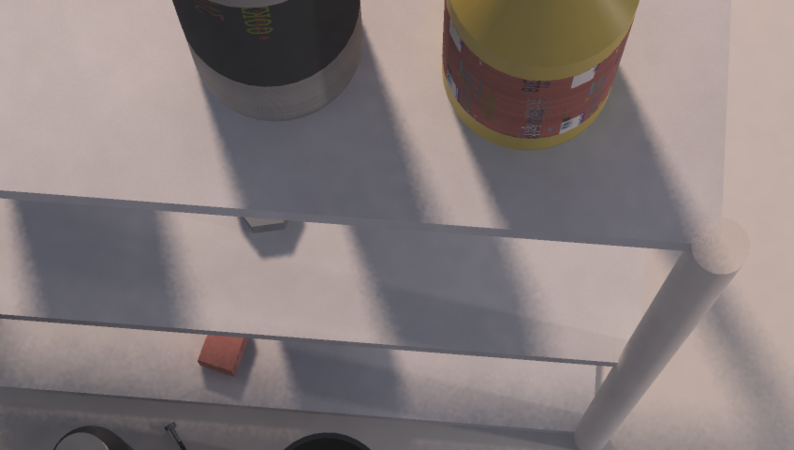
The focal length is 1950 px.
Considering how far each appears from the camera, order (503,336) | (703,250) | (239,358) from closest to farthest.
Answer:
(703,250) → (503,336) → (239,358)

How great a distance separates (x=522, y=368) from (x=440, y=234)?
25.3cm

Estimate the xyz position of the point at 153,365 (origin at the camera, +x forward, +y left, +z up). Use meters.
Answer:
(1.154, 0.144, -0.083)

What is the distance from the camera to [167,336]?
3.799 feet

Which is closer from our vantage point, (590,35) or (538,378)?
(590,35)

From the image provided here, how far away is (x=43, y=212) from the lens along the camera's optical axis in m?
0.922

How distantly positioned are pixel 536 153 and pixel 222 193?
0.109m

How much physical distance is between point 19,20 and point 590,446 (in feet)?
1.780

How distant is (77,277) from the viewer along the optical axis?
91.5 centimetres

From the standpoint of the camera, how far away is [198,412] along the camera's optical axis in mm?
1159

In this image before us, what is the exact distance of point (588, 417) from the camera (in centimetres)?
105.9

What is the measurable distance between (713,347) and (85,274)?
0.422 m

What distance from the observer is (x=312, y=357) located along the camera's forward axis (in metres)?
1.154

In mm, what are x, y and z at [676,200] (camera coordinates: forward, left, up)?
(667, -95, 8)

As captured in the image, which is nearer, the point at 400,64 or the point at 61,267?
the point at 400,64

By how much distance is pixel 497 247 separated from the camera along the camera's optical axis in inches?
36.06

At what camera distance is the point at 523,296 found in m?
0.910
